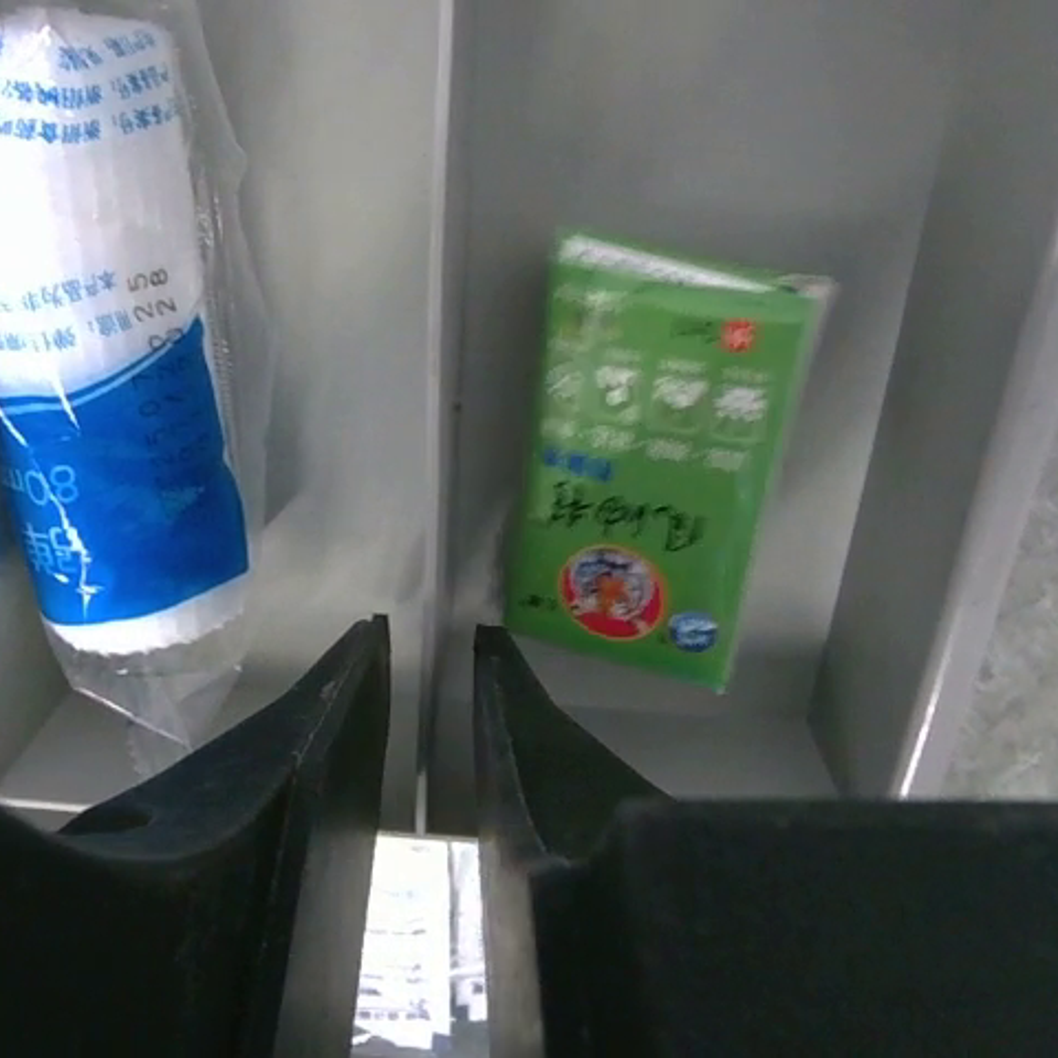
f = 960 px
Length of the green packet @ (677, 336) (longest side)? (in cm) 5.6 cm
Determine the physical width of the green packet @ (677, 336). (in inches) 1.2 in
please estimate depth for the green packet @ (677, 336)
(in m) 0.118 m
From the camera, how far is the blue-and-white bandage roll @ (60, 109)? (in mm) 101 mm
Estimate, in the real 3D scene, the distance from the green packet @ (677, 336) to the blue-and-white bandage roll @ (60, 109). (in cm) 7.4 cm
